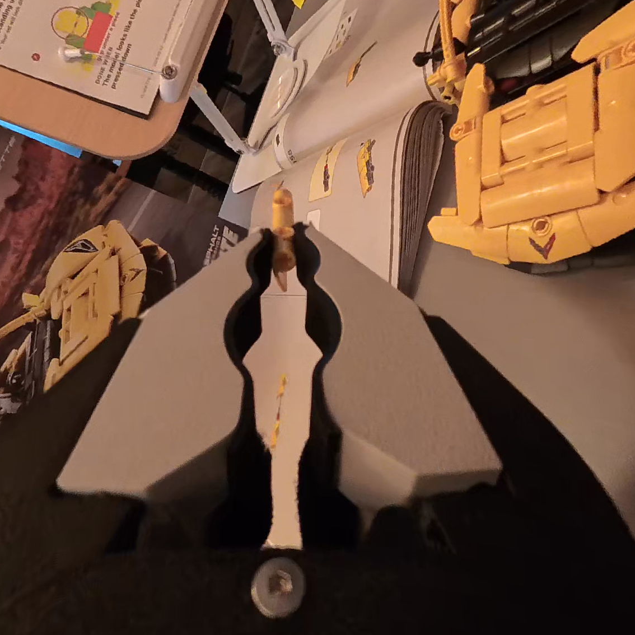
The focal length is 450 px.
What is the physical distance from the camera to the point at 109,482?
0.065 m

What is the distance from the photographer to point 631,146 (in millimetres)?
129

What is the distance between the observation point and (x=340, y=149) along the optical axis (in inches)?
11.45

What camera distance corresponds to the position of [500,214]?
0.536ft

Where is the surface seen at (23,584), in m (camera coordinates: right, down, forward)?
(-0.035, 0.031, 0.055)

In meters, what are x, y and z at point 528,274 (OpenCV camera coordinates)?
(0.085, -0.019, 0.188)

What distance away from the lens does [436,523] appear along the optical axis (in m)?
0.064

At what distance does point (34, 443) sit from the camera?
0.226ft

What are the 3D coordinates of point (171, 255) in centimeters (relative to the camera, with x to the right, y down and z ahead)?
(-13.2, -5.8, 39.3)

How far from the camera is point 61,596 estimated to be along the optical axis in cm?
5.1

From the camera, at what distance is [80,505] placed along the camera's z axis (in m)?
0.063

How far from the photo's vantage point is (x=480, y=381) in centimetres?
8.4
